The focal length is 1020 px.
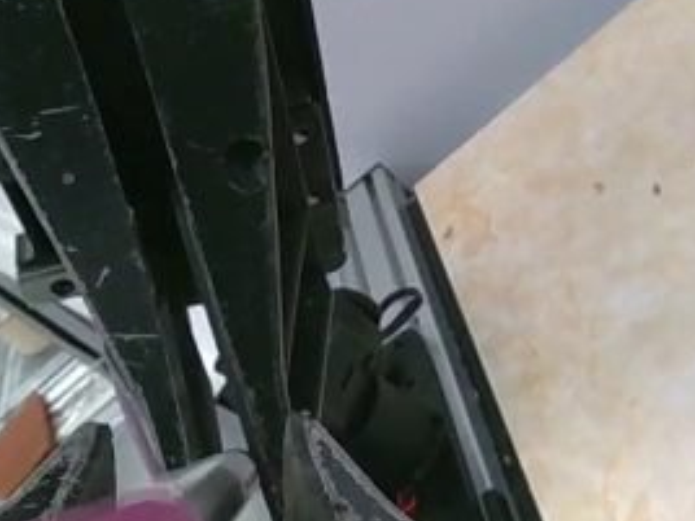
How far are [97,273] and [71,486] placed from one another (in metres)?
0.068

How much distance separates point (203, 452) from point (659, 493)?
1.220 ft

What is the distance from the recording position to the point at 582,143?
695mm

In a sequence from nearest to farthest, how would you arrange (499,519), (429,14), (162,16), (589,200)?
(162,16) < (499,519) < (589,200) < (429,14)

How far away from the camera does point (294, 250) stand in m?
0.203

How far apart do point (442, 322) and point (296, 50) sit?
49.0 centimetres

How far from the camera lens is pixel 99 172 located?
0.576 ft

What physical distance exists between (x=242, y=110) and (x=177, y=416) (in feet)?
0.181

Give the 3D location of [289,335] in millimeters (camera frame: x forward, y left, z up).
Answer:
(196, 12, -15)

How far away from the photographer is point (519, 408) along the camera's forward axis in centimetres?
59.3

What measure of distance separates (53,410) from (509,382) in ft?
1.845

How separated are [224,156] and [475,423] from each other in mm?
452

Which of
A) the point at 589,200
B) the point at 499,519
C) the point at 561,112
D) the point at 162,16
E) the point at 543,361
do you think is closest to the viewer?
the point at 162,16

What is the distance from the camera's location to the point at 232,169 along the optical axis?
179 mm

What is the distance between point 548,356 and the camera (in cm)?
60.1

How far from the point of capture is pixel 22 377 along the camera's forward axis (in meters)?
1.108

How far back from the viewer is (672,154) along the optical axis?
63.0 centimetres

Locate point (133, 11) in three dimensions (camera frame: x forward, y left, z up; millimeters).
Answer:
(166, 35, 41)

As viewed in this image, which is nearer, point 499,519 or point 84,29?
point 84,29

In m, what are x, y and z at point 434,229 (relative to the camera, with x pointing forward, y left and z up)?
(0.752, -0.061, 0.022)

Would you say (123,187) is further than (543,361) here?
No

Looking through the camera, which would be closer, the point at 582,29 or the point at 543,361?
the point at 543,361

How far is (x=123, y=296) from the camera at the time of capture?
17.9 centimetres
